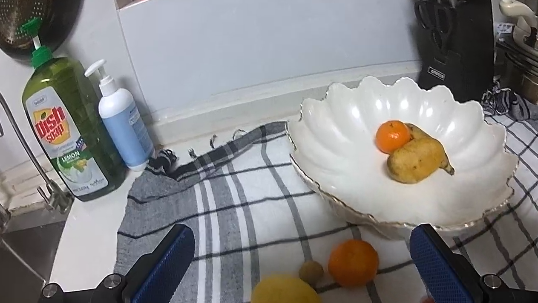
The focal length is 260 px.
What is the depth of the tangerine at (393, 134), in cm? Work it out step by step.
True size: about 5.0 cm
Edges: (375, 145), (407, 126)
Size in the image = sqrt((407 - 375)^2 + (145 - 126)^2) = 37 px
Distance from the camera = focal length * true size / size in the image = 260 * 5.0 / 37 = 35.1 cm
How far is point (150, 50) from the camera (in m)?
0.336
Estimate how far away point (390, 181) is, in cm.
31.0
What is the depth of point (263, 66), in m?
0.414
